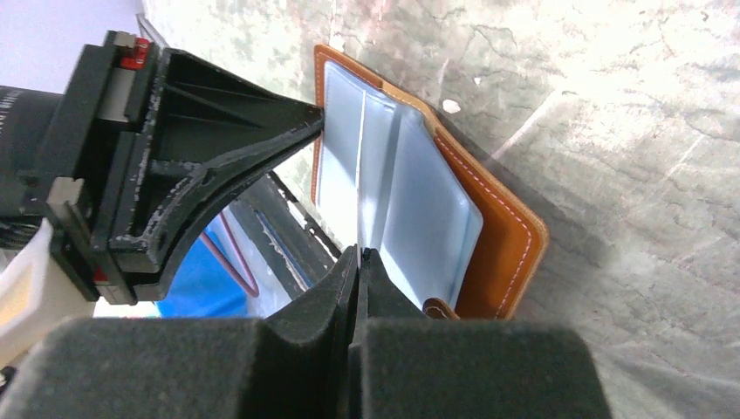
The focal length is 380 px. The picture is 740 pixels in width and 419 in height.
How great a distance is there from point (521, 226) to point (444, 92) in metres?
0.058

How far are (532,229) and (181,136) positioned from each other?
0.149 metres

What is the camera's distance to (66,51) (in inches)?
21.83

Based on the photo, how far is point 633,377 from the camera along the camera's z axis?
117mm

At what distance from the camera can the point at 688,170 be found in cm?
9.0

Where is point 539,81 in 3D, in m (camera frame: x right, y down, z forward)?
(0.048, -0.037, 0.112)

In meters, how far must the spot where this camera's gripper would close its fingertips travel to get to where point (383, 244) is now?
0.037

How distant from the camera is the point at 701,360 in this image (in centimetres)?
10.0

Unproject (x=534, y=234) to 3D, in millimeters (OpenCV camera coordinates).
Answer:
(50, 8, 119)

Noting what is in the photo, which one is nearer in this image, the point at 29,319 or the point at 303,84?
the point at 29,319

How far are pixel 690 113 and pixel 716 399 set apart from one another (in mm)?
76

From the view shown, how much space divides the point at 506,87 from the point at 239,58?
248mm

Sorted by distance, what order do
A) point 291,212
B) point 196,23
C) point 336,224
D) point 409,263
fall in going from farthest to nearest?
1. point 196,23
2. point 291,212
3. point 336,224
4. point 409,263

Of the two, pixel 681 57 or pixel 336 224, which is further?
pixel 336 224

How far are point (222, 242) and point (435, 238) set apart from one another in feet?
1.617

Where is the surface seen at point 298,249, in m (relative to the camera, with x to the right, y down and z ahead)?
(-0.068, 0.036, 0.327)

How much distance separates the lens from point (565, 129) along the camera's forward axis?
0.110 metres

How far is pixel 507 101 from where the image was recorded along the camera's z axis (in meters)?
0.122

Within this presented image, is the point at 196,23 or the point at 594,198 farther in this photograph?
the point at 196,23

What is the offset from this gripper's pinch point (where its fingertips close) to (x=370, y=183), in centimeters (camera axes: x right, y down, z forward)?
(0.3, -3.0, 3.0)

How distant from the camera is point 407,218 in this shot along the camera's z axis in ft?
0.534

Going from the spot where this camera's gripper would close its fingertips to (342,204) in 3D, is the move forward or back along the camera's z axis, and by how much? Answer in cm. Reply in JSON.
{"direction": "forward", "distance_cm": 6.0}

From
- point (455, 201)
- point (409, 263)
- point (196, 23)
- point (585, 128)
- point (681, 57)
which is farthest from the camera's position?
point (196, 23)

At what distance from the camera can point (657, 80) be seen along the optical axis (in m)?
0.089

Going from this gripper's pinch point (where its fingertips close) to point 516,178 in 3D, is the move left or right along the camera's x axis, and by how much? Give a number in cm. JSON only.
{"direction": "right", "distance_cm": 5.3}

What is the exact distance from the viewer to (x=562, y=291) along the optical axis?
0.128 m

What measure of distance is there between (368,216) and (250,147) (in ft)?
0.211
